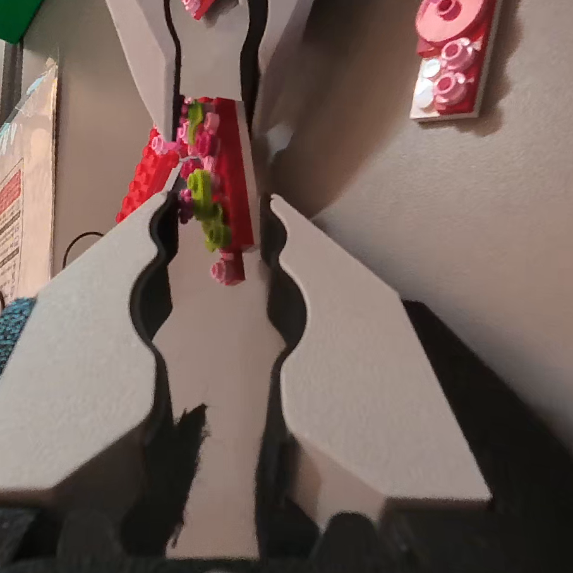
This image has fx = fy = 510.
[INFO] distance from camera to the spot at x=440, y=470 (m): 0.072
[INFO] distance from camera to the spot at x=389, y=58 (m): 0.145
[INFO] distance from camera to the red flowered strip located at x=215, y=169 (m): 0.146
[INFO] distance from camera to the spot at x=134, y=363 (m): 0.079
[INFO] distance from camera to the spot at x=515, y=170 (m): 0.119
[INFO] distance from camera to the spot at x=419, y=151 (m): 0.135
